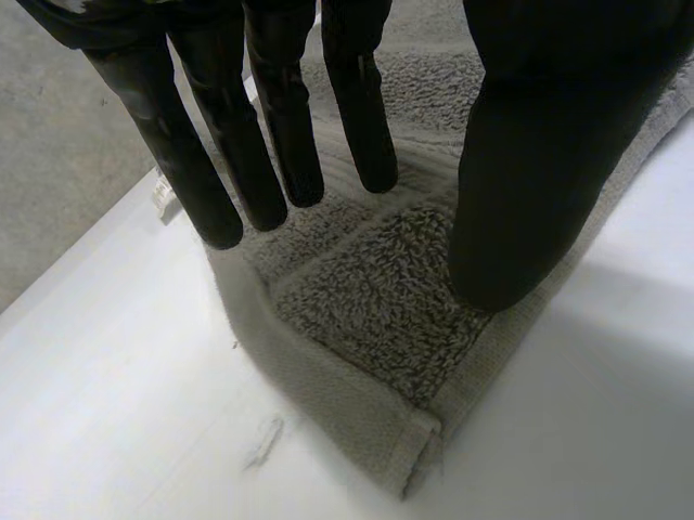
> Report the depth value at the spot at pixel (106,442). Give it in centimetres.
18.2 centimetres
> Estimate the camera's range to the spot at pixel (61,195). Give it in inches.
22.1 inches
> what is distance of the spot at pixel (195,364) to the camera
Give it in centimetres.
18.4 centimetres
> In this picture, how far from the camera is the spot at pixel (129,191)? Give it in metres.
0.602 metres
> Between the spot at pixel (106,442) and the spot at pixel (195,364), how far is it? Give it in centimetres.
5.1 centimetres
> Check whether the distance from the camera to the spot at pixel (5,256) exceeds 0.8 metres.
nope
